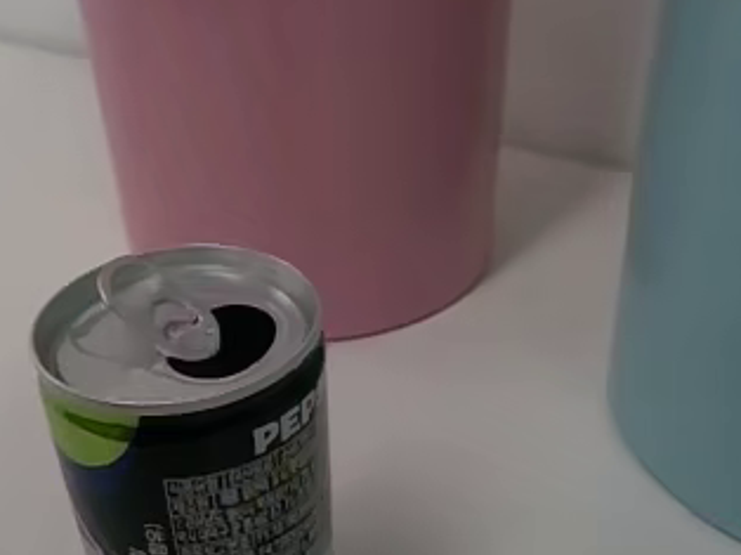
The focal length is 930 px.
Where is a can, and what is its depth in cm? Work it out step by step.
Pixel: (199, 537)
Endpoints: (79, 526), (328, 490)
Size in the image = sqrt((328 - 79)^2 + (526 - 490)^2) = 252 px
Physical size ≈ 4.7 cm
Depth = focal length * physical size / size in the image = 930 * 4.7 / 252 = 17.3 cm
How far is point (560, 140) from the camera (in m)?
0.445
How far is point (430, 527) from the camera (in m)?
0.258
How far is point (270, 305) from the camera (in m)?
0.169
